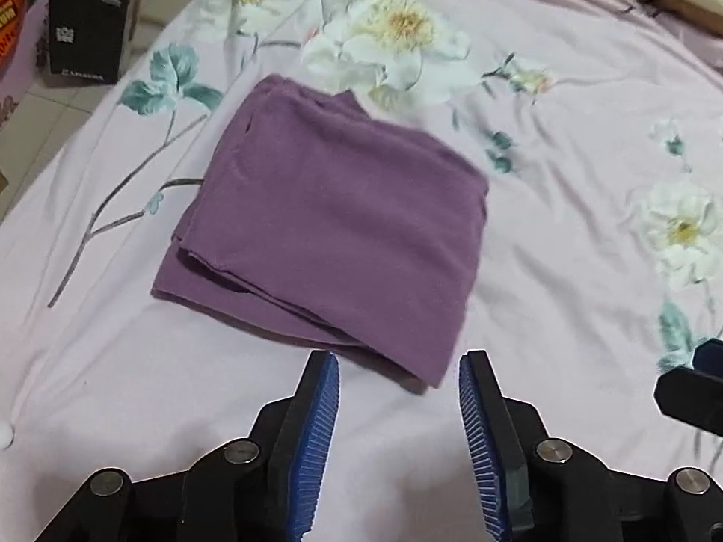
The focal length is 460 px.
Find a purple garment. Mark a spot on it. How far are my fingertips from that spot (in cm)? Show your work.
Where the fingertips would meet: pixel (403, 363), depth ≈ 13.1 cm
Purple garment: pixel (332, 224), depth ≈ 31.3 cm
Ahead = object depth - fingertip depth = 31.3 - 13.1 = 18.2 cm
Right of the fingertips ≈ -4.9 cm
Down from the fingertips ≈ -4.8 cm
Distance = sqrt(ahead^2 + right^2 + down^2) = sqrt(18.2^2 + (-4.9)^2 + (-4.8)^2) = 19.4 cm
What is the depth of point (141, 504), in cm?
6.3
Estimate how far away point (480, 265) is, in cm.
38.5
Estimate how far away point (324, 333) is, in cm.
29.9
